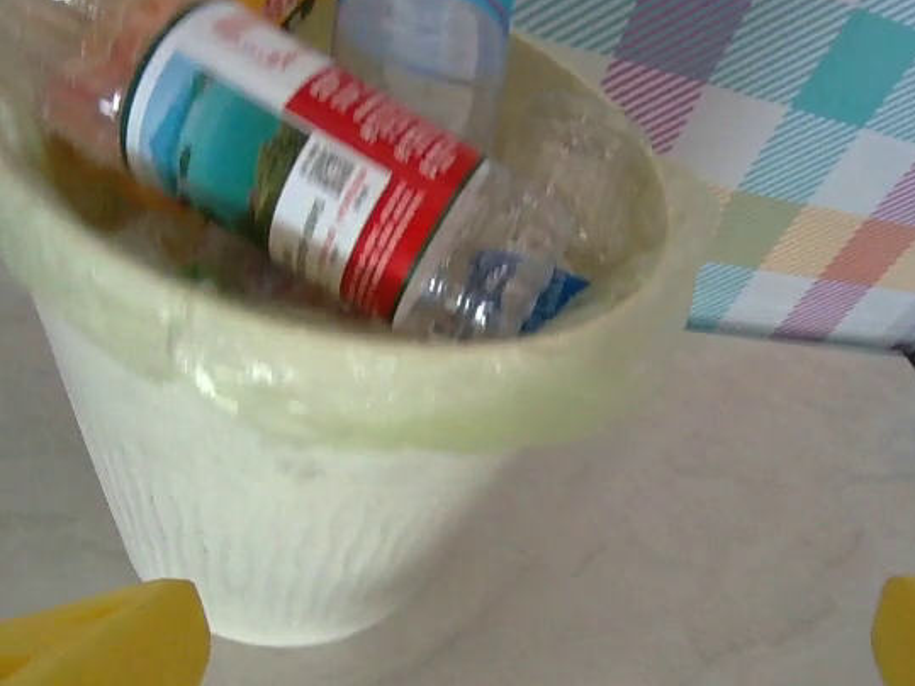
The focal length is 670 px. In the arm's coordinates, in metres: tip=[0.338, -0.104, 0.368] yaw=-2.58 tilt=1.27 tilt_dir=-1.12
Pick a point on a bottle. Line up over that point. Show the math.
Bottle: at (148, 70)
Spot straight below the gripper: below the picture
Offset right in the picture ~ -0.109 m
Offset up in the picture ~ 0.153 m
Picture right, in the arm's axes = (cos(yaw), sin(yaw)) = (cos(-2.58), sin(-2.58)) = (-0.846, -0.533)
Picture up, in the arm's axes = (-sin(yaw), cos(yaw)) = (0.533, -0.846)
Move = offset right * picture right + offset up * picture up = -0.109 * (-0.846, -0.533) + 0.153 * (0.533, -0.846) = (0.174, -0.071) m
Goal = tip + move = (0.338, -0.104) + (0.174, -0.071) = (0.512, -0.175) m
Distance to move = sqrt(0.174**2 + (-0.071)**2) = 0.188 m
Lined up before the move (within 0.02 m)? 0.188 >= 0.02, so no
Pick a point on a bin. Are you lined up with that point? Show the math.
Bin: at (292, 462)
Spot straight below the gripper: below the picture
Offset right in the picture ~ -0.046 m
Offset up in the picture ~ 0.098 m
Picture right, in the arm's axes = (cos(yaw), sin(yaw)) = (cos(-2.58), sin(-2.58)) = (-0.846, -0.533)
Picture up, in the arm's axes = (-sin(yaw), cos(yaw)) = (0.533, -0.846)
Move = offset right * picture right + offset up * picture up = -0.046 * (-0.846, -0.533) + 0.098 * (0.533, -0.846) = (0.091, -0.058) m
Goal = tip + move = (0.338, -0.104) + (0.091, -0.058) = (0.429, -0.162) m
Distance to move = sqrt(0.091**2 + (-0.058)**2) = 0.108 m
Lined up (within 0.02 m)? 0.108 >= 0.02, so no
